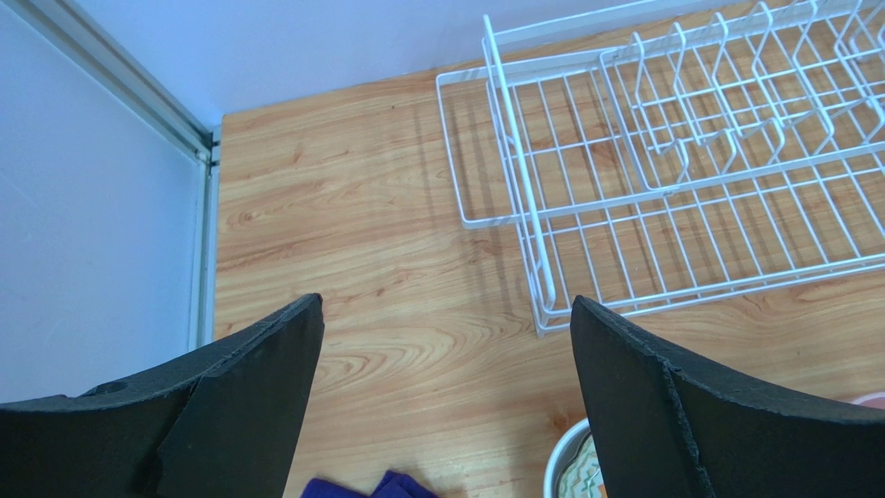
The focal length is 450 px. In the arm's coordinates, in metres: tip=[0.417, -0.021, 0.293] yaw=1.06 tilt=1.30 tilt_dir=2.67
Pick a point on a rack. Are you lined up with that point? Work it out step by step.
Rack: pixel (689, 140)
Spot straight below the gripper: (492, 400)
Error right in the picture: about 0.206 m
Error up in the picture: about 0.245 m
Picture right, in the arm's axes = (cos(yaw), sin(yaw)) = (cos(1.06), sin(1.06)) = (0.489, 0.872)
Picture up, in the arm's axes = (-sin(yaw), cos(yaw)) = (-0.872, 0.489)
Move = error right * picture right + error up * picture up = 0.206 * (0.489, 0.872) + 0.245 * (-0.872, 0.489) = (-0.113, 0.299) m
Goal = tip + move = (0.417, -0.021) + (-0.113, 0.299) = (0.304, 0.278) m
Distance to move = sqrt((-0.113)^2 + 0.299^2) = 0.320 m
Lined up (within 0.02 m)? 0.320 >= 0.02, so no
